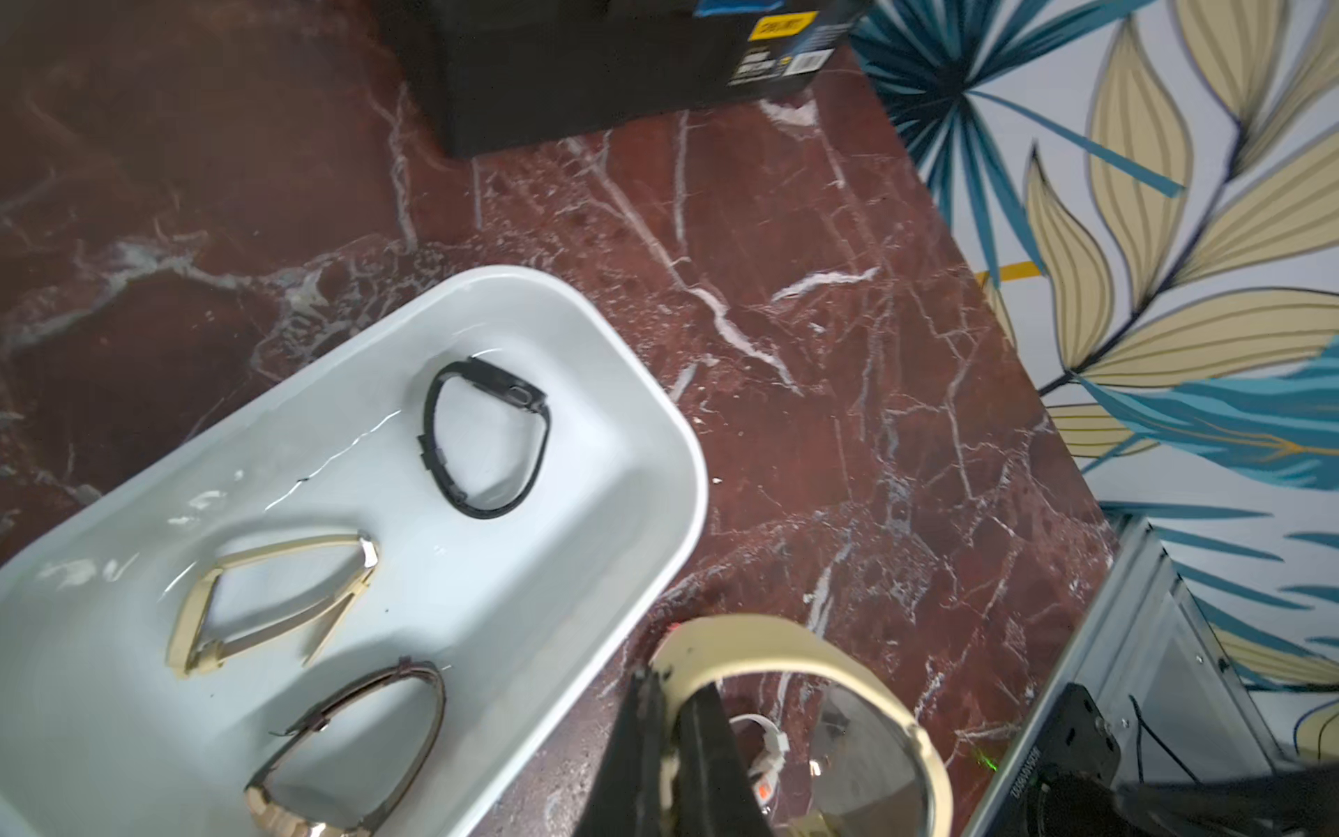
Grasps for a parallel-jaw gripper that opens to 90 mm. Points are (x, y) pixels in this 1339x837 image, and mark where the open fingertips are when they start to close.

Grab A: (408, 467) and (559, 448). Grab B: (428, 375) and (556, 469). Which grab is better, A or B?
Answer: A

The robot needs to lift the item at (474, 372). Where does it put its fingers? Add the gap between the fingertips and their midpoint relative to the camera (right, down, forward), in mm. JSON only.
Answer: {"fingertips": [[423, 490], [553, 408]], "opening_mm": 77, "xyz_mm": [-94, 15, 251]}

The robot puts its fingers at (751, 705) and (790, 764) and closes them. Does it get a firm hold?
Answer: No

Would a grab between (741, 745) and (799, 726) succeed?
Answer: Yes

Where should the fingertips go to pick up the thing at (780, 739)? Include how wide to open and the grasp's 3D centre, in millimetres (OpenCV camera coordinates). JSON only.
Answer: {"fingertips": [[746, 755], [795, 735]], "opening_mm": 37, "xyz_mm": [63, 189, 287]}

